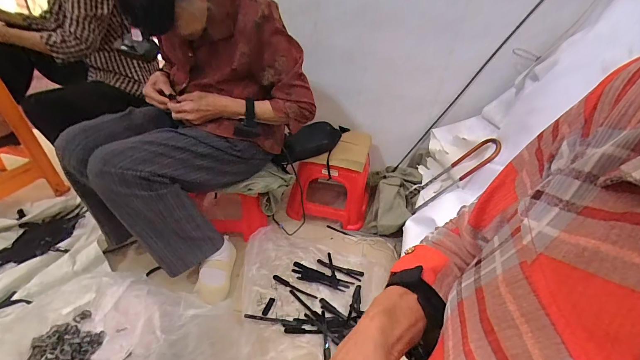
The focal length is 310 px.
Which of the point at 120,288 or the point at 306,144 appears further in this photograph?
the point at 306,144

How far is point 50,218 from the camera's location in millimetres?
1007

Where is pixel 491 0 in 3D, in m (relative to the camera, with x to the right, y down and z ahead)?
(0.590, -0.617, 1.051)

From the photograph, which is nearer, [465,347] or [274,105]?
[465,347]

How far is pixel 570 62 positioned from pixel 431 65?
1.362ft

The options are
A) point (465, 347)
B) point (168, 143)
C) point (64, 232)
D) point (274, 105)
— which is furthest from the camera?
point (64, 232)

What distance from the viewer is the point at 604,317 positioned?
0.459ft

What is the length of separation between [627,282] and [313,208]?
1.024m

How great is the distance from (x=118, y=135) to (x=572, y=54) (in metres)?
1.223

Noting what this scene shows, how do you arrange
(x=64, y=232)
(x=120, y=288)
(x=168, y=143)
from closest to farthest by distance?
(x=120, y=288) → (x=168, y=143) → (x=64, y=232)

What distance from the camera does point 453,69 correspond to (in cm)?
121.8

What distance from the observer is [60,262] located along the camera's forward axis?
0.846 meters

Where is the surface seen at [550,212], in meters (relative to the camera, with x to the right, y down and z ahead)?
(0.139, 0.020, 0.184)

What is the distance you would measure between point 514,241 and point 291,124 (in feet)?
2.451

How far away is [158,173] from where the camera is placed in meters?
0.693

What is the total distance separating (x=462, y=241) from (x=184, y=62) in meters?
0.790

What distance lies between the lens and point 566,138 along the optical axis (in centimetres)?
20.6

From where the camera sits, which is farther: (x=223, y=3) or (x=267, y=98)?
(x=267, y=98)

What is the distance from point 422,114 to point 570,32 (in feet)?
1.847

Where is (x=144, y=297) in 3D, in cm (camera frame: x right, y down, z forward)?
(-36.1, 24.2, 62.8)

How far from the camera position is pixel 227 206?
1152 millimetres

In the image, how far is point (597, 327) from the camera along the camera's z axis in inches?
5.53

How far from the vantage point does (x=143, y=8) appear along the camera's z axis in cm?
69.1
